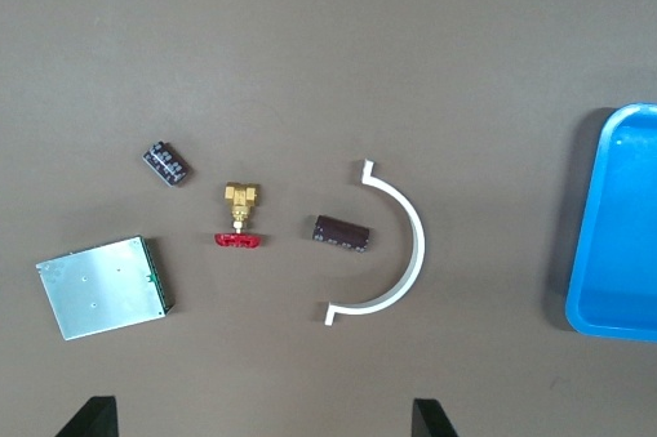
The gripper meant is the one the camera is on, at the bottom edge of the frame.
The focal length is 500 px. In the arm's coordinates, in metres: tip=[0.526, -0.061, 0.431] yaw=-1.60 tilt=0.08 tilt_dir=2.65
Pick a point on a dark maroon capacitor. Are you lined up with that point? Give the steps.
Dark maroon capacitor: pixel (347, 235)
Going straight down, the gripper lands at: (299, 232)
Offset right in the image ≈ 0.055 m
Offset up in the image ≈ 0.001 m
Image right, in the arm's axes = (cos(yaw), sin(yaw)) = (cos(-1.60), sin(-1.60)) = (-0.029, -1.000)
Image up, in the arm's axes = (-sin(yaw), cos(yaw)) = (1.000, -0.029)
Move = offset right · image right + offset up · image up = 0.055 · (-0.029, -1.000) + 0.001 · (1.000, -0.029) = (-0.001, -0.055) m
Goal = tip + move = (0.526, -0.061) + (-0.001, -0.055) = (0.525, -0.116) m
Distance to move = √((-0.001)² + (-0.055)²) = 0.055 m
Lined up (within 0.02 m)? 0.055 ≥ 0.02, so no
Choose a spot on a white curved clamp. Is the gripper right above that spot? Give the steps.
White curved clamp: pixel (378, 303)
Going straight down, the gripper lands at: (299, 232)
Offset right in the image ≈ 0.091 m
Offset up in the image ≈ -0.081 m
Image right, in the arm's axes = (cos(yaw), sin(yaw)) = (cos(-1.60), sin(-1.60)) = (-0.029, -1.000)
Image up, in the arm's axes = (-sin(yaw), cos(yaw)) = (1.000, -0.029)
Move = offset right · image right + offset up · image up = 0.091 · (-0.029, -1.000) + (-0.081) · (1.000, -0.029) = (-0.084, -0.089) m
Goal = tip + move = (0.526, -0.061) + (-0.084, -0.089) = (0.442, -0.150) m
Distance to move = √((-0.084)² + (-0.089)²) = 0.122 m
Lined up (within 0.02 m)? 0.122 ≥ 0.02, so no
